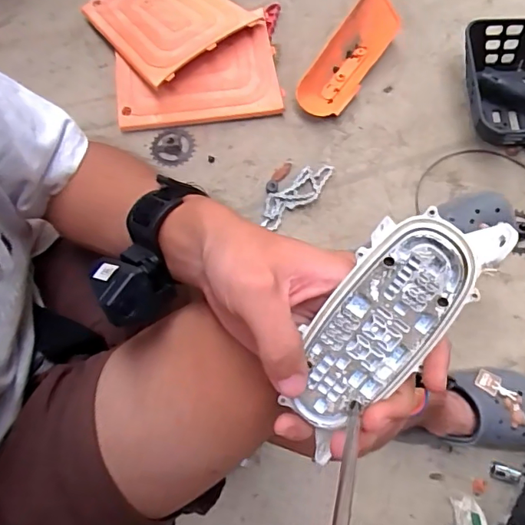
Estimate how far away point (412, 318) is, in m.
0.228
